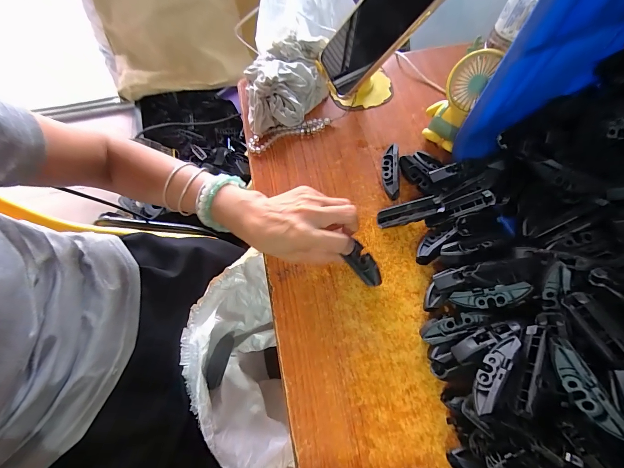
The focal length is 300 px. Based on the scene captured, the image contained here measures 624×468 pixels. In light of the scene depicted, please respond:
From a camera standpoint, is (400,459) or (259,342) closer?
(400,459)

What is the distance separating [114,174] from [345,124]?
29.3 centimetres

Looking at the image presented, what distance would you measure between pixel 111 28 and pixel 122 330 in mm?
922

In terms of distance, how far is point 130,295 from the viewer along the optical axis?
369 millimetres

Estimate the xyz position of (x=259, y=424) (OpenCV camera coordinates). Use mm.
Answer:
(-73, 268, 425)

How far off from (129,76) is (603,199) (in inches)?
40.22

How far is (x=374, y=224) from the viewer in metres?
0.352

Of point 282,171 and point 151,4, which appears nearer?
point 282,171

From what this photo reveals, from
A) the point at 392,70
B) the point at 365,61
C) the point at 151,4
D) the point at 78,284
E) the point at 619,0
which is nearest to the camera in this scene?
the point at 619,0

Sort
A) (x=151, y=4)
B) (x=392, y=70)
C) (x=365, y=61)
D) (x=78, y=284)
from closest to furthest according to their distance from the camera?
(x=78, y=284) → (x=365, y=61) → (x=392, y=70) → (x=151, y=4)

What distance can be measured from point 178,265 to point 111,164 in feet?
0.503

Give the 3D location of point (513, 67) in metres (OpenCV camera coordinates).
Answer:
(0.174, -0.143, 0.260)

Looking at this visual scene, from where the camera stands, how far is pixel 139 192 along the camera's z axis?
0.353 metres

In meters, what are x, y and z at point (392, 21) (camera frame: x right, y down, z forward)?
(0.090, -0.238, 0.337)

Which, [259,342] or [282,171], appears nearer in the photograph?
[282,171]

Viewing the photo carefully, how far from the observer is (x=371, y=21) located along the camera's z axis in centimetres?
35.6

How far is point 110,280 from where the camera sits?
356mm

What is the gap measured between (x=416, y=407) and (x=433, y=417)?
0.056ft

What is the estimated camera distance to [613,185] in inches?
11.37

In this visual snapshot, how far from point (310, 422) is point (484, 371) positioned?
0.525ft

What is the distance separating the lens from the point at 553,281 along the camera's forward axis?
0.862ft

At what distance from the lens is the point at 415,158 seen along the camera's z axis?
365mm

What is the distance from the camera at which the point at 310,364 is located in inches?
11.72
